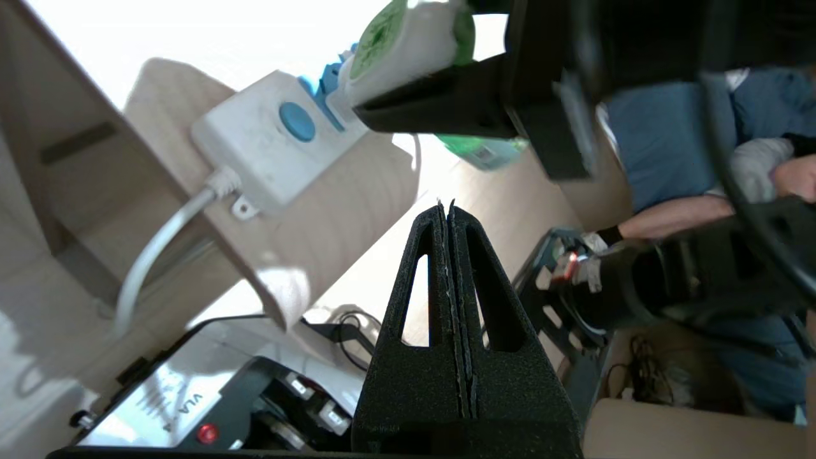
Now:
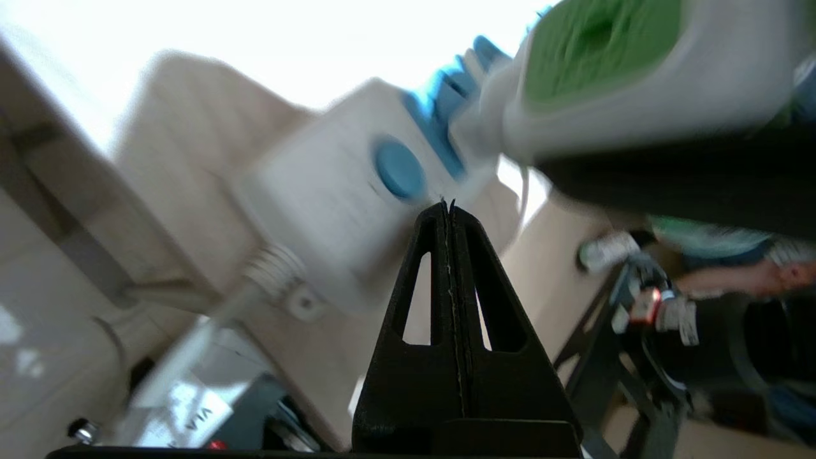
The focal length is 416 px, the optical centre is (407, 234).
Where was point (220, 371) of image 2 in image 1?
[209, 362]
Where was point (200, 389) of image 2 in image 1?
[190, 375]
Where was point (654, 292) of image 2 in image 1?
[571, 255]
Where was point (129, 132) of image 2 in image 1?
[136, 103]
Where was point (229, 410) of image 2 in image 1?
[218, 396]
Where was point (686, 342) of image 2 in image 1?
[593, 289]
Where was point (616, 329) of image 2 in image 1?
[539, 286]
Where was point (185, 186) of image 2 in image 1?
[170, 135]
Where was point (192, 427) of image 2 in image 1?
[184, 410]
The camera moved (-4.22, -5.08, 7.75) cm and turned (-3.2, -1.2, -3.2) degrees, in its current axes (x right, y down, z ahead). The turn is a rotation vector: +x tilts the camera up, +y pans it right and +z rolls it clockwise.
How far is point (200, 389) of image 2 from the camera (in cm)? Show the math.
Match in image 1: (190, 375)
Lens distortion: small
Without the rotation = (190, 375) rotated by (3.2, 1.2, 3.2) degrees = (198, 337)
Parallax in y = 337 − 389 = -52 px
Pixels from centre = 337 − 234 = 103 px
Depth = (focal length × move down − pixels from centre × move ahead) / parallax = (416 × (-5.08) − 103 × 7.75) / (-52) = (-2113.28 − 798.25) / (-52) = -2911.53 / (-52) = 56.0 cm
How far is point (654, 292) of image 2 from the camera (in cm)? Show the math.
Match in image 1: (571, 255)
Lens distortion: small
Without the rotation = (571, 255) rotated by (3.2, 1.2, 3.2) degrees = (580, 241)
Parallax in x = 580 − 654 = -74 px
Pixels from centre = 580 − 407 = 173 px
Depth = (focal length × move right − pixels from centre × move ahead) / parallax = (416 × (-4.22) − 173 × 7.75) / (-74) = (-1755.52 − 1340.75) / (-74) = -3096.27 / (-74) = 41.8 cm
